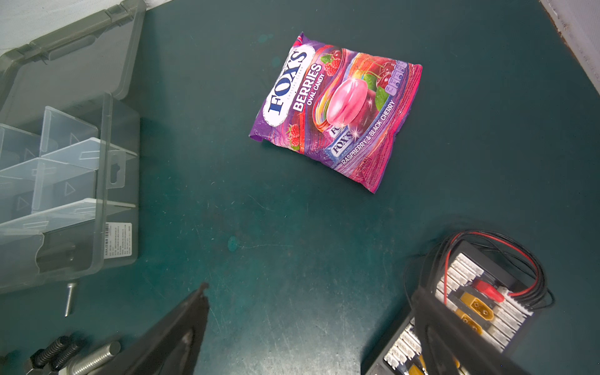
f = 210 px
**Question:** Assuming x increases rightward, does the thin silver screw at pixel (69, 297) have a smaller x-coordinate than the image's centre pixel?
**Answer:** yes

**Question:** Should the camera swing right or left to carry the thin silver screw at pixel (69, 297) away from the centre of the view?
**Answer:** right

